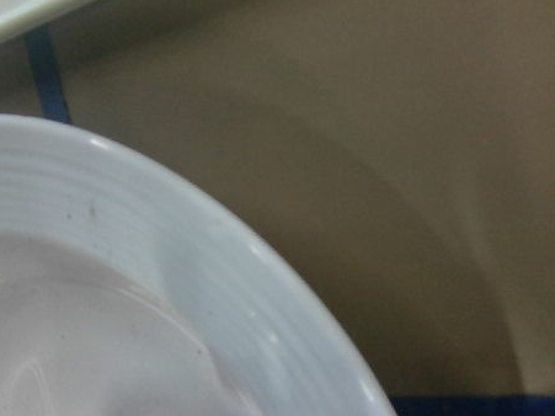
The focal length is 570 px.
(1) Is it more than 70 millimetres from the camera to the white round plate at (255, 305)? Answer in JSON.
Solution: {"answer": true}
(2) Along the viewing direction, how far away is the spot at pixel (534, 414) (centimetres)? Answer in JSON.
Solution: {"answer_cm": 13.0}
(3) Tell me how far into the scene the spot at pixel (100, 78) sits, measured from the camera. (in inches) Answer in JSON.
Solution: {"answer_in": 6.4}
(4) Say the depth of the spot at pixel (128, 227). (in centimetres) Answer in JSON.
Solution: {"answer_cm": 12.8}
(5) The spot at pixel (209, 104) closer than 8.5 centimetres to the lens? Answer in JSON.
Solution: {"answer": false}
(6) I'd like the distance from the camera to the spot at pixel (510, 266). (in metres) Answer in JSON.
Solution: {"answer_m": 0.126}
